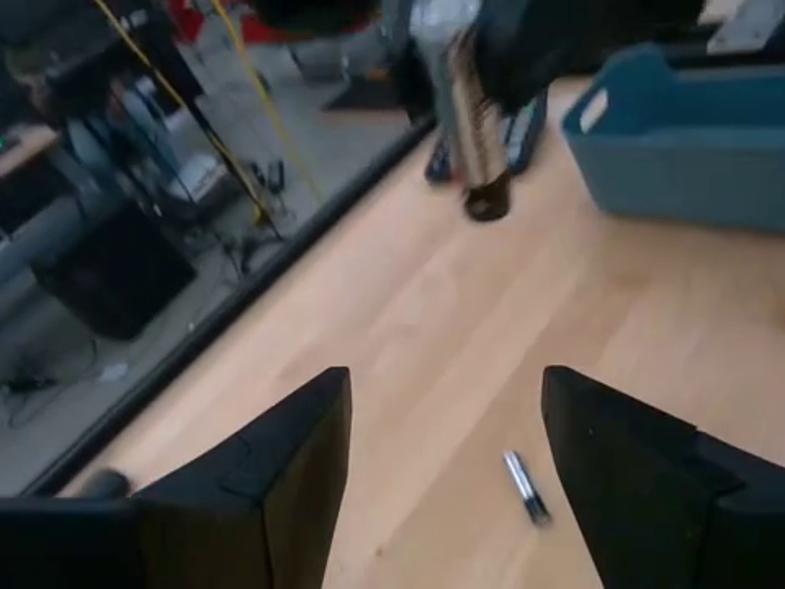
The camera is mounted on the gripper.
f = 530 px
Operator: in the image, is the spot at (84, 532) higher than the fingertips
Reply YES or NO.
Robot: NO.
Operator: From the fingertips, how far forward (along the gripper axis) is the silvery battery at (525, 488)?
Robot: That'd be 14.9 centimeters.
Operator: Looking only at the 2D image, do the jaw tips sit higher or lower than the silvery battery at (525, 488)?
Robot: In the 2D image, the jaw tips appear higher than the silvery battery at (525, 488).
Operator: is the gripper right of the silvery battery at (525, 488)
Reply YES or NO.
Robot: NO
